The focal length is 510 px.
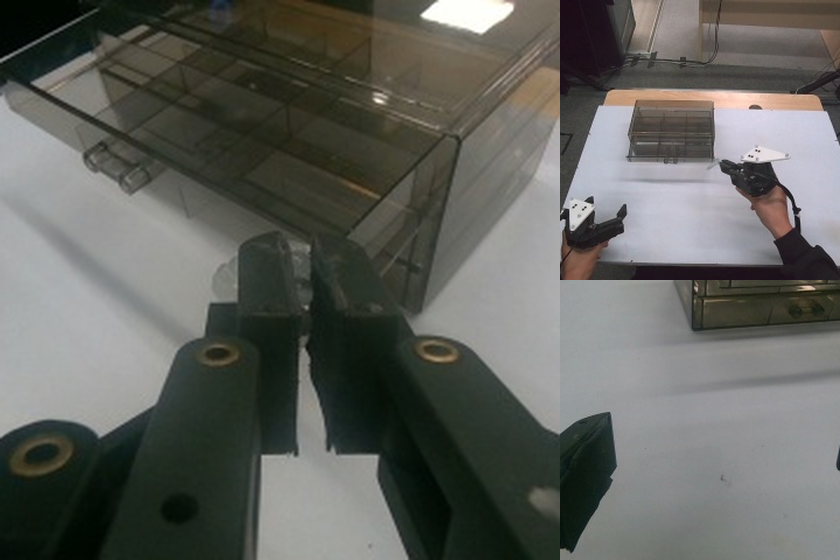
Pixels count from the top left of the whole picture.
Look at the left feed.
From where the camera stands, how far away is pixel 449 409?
6.2 cm

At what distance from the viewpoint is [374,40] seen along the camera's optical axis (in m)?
0.300

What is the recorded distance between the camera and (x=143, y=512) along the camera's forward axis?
48 mm

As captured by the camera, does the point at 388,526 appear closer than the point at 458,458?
No

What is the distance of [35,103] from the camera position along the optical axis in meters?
0.239

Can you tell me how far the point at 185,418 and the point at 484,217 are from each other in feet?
0.774

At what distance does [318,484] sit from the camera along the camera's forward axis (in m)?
0.205

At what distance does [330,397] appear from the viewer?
0.085 metres

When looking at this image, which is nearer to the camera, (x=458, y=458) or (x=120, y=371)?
(x=458, y=458)

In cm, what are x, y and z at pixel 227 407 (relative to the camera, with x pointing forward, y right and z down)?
(6.4, -0.7, 1.6)

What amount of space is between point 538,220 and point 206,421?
28.2 cm

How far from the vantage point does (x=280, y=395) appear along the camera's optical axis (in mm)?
83

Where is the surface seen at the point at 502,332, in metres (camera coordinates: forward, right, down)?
(0.245, 0.106, 0.025)

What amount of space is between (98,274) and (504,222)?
23.3 cm

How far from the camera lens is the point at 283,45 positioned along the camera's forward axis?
1.085 feet

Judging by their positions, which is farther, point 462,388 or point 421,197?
point 421,197

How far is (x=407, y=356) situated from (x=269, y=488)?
0.152m
